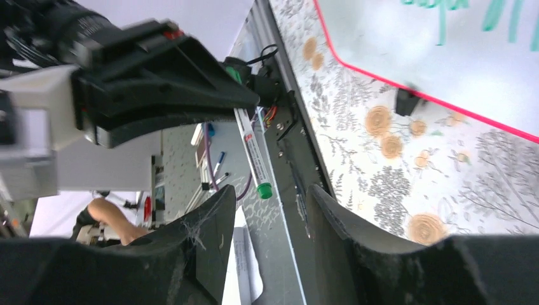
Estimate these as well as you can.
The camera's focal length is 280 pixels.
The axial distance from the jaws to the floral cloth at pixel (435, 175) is 0.089 meters.
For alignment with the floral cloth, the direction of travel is right.
